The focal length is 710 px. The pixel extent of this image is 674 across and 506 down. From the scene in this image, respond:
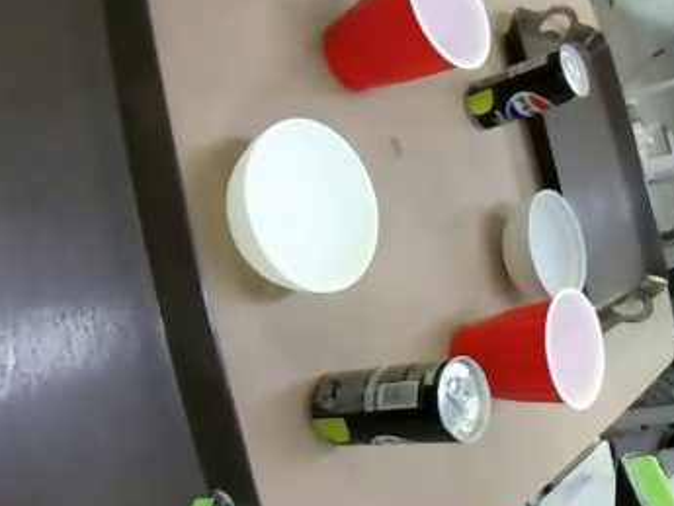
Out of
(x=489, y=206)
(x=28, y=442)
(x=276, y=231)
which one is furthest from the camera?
(x=489, y=206)

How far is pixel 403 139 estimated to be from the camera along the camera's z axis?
644 millimetres

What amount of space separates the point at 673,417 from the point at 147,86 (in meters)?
3.029

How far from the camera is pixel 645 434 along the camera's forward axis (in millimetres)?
2949

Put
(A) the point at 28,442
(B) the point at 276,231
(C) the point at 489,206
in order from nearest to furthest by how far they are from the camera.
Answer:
(A) the point at 28,442
(B) the point at 276,231
(C) the point at 489,206

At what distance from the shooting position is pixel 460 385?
1.423ft

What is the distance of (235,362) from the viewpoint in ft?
1.519

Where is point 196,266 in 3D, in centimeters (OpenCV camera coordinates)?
(-8.3, 0.8, 41.4)

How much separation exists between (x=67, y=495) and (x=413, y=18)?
389mm

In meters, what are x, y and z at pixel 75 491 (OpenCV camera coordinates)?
(-0.142, 0.129, 0.352)

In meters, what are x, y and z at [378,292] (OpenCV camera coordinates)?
(0.034, 0.032, 0.582)

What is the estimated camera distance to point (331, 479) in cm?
51.4

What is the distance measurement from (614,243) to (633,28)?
3.173 meters

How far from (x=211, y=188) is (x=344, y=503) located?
0.256 metres

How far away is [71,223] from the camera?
383 millimetres

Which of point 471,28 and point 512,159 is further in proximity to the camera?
point 512,159

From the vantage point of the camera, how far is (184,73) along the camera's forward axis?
470mm

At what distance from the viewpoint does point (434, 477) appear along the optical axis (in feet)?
1.993

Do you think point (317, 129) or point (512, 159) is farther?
point (512, 159)

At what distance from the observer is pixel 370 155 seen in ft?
1.973

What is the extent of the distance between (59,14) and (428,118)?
0.387 metres

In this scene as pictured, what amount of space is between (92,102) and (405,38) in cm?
23.3

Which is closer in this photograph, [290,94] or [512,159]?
[290,94]
